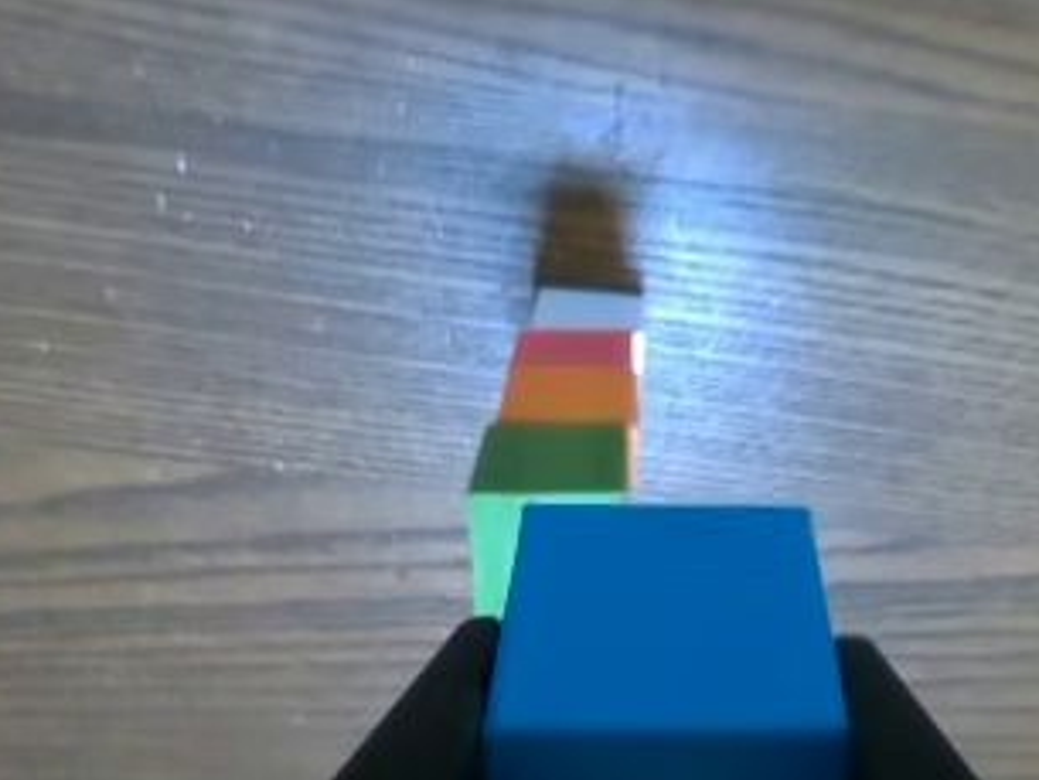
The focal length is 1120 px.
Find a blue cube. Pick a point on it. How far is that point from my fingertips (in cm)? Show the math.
Where the fingertips would meet: at (663, 688), depth ~ 9.9 cm
Blue cube: at (669, 703), depth ~ 7.8 cm
Ahead = object depth - fingertip depth = 7.8 - 9.9 = -2.1 cm
Right of the fingertips ~ 0.0 cm
Down from the fingertips ~ -0.6 cm
Straight-line distance = sqrt(ahead**2 + right**2 + down**2) = sqrt((-2.1)**2 + 0.0**2 + (-0.6)**2) = 2.2 cm
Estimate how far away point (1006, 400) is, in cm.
28.7
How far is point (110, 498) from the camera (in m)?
0.29
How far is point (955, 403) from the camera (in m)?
0.29
